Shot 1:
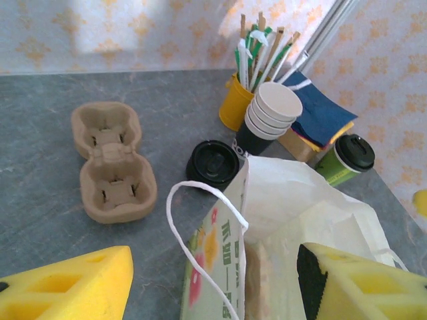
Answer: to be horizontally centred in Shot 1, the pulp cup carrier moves right.
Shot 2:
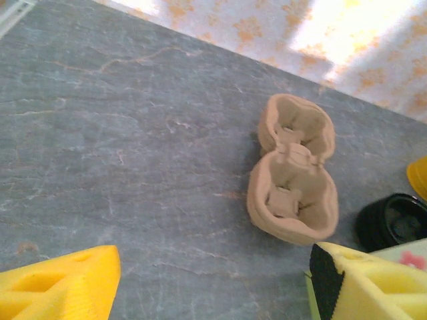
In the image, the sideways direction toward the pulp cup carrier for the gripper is right.
